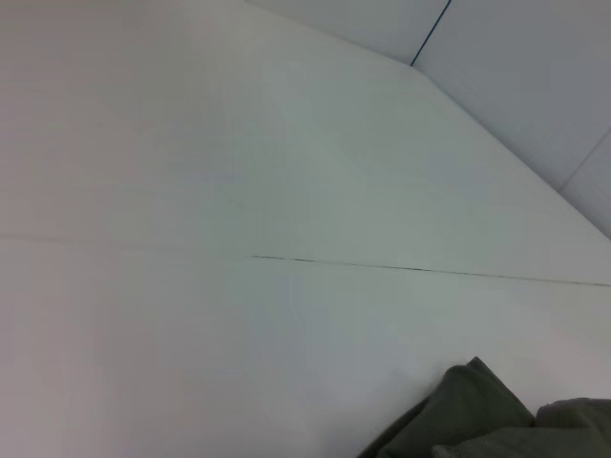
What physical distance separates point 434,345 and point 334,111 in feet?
1.201

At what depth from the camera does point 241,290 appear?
0.331m

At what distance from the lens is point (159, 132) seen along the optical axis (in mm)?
436

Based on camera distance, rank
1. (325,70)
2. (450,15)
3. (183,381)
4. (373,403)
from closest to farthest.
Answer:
(183,381) < (373,403) < (325,70) < (450,15)

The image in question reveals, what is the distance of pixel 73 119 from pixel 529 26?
0.792 meters

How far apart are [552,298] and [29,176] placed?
44.7 cm

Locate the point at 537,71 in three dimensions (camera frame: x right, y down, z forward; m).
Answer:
(0.374, -0.254, 0.921)

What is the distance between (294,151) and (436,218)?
0.152 metres

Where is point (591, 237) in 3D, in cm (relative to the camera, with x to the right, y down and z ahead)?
(38.2, 0.6, 76.8)

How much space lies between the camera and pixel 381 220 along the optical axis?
1.624ft

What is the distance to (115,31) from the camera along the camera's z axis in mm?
552

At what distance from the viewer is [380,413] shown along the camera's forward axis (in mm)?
306

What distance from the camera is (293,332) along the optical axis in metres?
0.324

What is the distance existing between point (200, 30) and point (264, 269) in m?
0.419

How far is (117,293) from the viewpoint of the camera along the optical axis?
0.285 metres

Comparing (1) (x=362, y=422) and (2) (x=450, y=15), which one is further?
(2) (x=450, y=15)

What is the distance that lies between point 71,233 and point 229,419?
129 mm

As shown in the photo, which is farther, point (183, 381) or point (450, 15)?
point (450, 15)

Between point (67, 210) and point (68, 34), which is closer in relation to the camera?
point (67, 210)

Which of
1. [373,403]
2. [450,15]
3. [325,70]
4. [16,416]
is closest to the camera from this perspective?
[16,416]

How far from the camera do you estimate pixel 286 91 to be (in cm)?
64.8

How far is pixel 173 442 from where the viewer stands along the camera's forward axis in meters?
0.235

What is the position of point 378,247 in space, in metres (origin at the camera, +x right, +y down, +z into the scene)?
(0.062, 0.012, 0.454)
